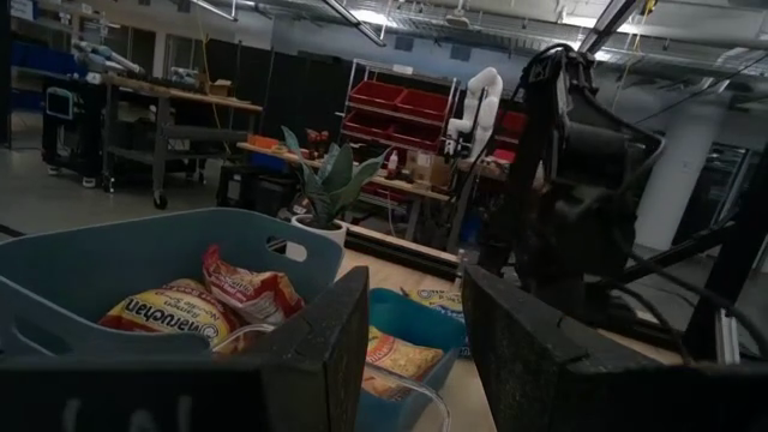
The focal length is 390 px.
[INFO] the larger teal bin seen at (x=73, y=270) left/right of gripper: left
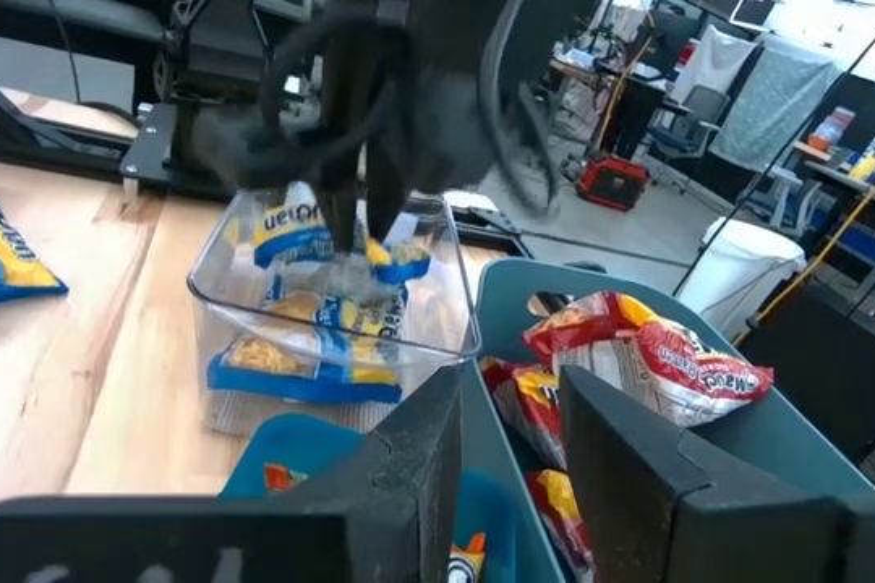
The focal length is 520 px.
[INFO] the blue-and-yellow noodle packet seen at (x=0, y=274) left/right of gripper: left
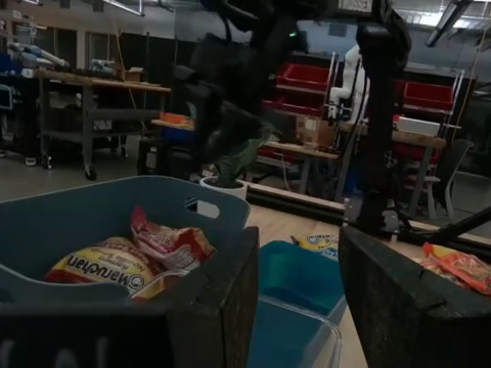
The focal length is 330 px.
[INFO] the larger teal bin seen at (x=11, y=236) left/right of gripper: left
